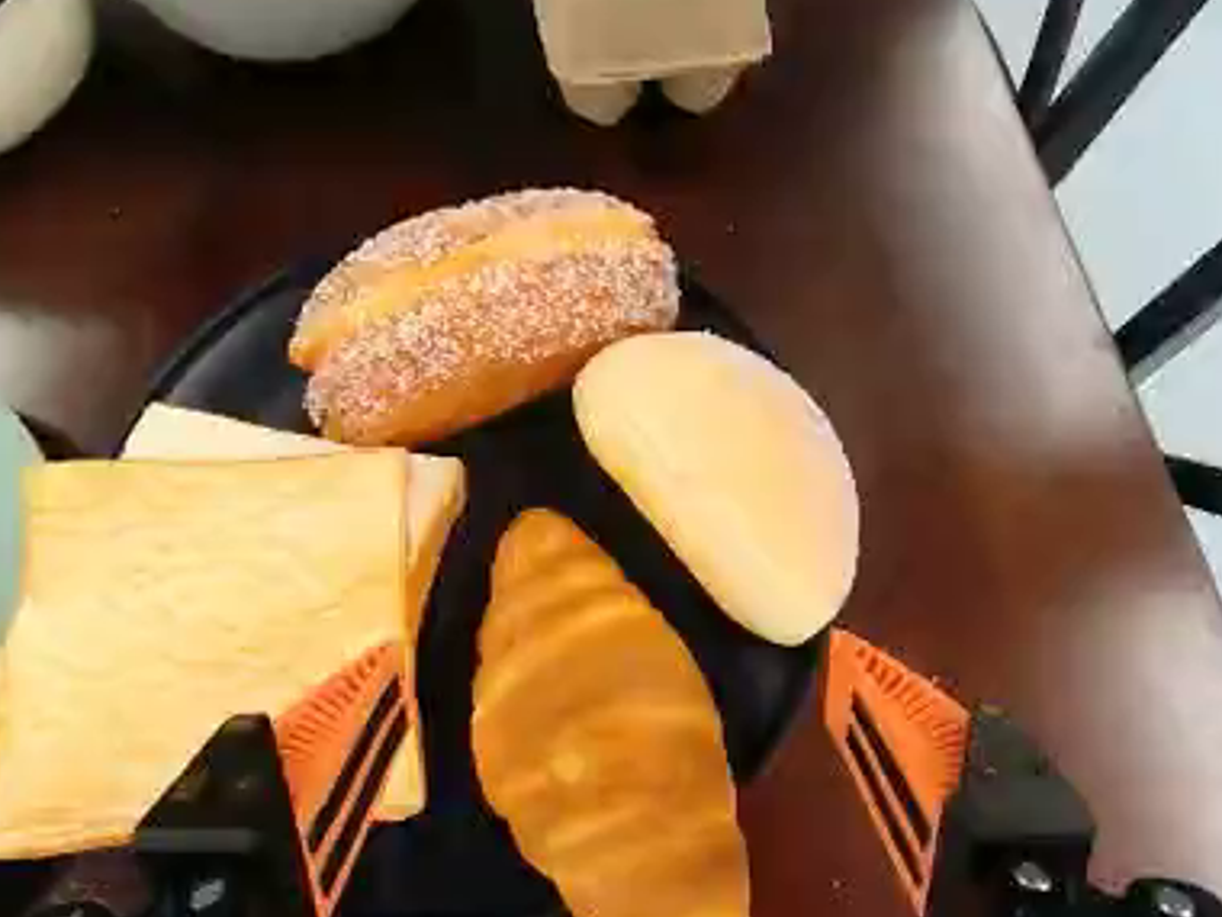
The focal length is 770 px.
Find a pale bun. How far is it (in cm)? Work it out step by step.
Pixel: (709, 435)
Edge pixels: (628, 339), (845, 598)
Size in pixels = sqrt((845 - 628)**2 + (598 - 339)**2) = 338 px
Real size ~ 10.5 cm
Depth = focal length * real size / size in pixels = 770 * 10.5 / 338 = 23.9 cm
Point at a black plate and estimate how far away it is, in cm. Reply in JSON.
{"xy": [438, 876], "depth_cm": 22.7}
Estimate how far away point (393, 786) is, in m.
0.209
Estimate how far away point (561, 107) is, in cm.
35.6
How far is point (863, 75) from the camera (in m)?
0.360
